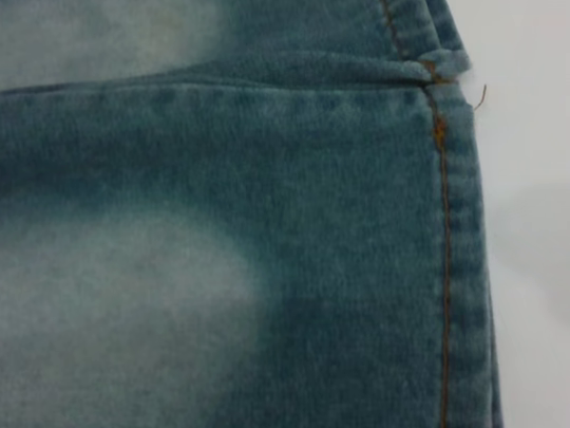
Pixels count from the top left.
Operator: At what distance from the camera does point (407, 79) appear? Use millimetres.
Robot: 235mm
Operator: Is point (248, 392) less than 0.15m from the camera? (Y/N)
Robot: N
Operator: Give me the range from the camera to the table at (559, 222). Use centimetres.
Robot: 22cm
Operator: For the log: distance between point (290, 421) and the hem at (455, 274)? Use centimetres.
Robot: 7cm
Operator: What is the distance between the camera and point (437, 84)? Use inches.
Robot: 9in
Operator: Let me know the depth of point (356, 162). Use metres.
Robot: 0.24m
